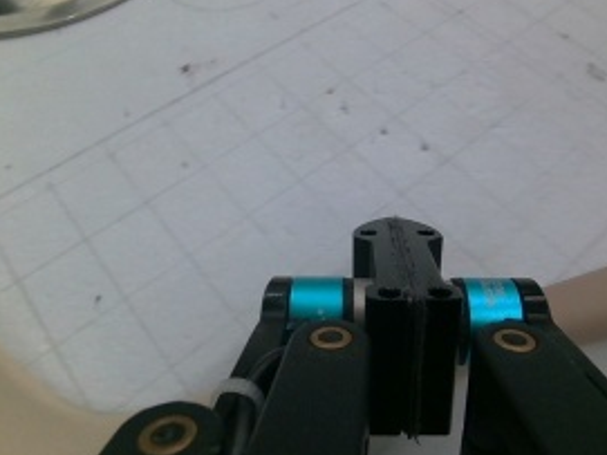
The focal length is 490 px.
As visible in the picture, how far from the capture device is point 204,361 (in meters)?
0.118

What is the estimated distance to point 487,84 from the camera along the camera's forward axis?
0.538ft

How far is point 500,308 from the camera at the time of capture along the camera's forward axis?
7.2 centimetres

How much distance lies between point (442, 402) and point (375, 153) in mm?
93

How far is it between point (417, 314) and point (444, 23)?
150 mm

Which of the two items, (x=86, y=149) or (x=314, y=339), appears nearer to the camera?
(x=314, y=339)

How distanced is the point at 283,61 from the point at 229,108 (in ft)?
0.094

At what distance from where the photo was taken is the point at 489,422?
0.200ft

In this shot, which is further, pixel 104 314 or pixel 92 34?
pixel 92 34

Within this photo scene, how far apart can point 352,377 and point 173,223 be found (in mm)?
95

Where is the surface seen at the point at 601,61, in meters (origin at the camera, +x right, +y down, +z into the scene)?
(0.108, -0.060, 0.167)

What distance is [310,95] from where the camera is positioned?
166mm

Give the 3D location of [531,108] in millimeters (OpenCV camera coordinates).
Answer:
(77, -40, 157)

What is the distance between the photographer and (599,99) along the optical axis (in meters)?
0.157

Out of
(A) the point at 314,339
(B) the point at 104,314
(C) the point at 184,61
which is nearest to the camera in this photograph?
(A) the point at 314,339

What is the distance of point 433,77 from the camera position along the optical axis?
0.167 meters

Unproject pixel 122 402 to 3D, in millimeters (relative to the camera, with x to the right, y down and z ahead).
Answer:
(-42, 40, 115)

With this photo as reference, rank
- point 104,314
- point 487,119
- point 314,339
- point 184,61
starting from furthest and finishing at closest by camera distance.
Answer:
point 184,61
point 487,119
point 104,314
point 314,339

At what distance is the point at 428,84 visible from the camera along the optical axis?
166 millimetres

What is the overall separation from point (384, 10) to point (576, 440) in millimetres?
178

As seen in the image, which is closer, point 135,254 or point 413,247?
point 413,247

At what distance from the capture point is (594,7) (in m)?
0.184

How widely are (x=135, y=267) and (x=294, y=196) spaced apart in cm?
4.8
